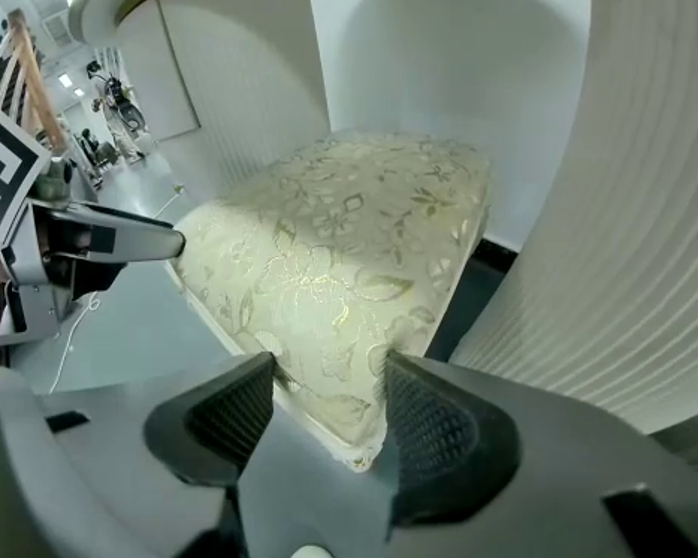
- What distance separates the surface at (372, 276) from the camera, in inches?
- 4.6 inches
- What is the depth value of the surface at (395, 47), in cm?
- 37.6 centimeters
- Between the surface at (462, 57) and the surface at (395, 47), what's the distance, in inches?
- 6.6 inches
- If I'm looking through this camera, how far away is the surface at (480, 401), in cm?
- 5.6 centimeters
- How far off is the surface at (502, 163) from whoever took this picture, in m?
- 0.445 meters
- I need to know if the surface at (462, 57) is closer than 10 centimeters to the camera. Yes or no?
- no
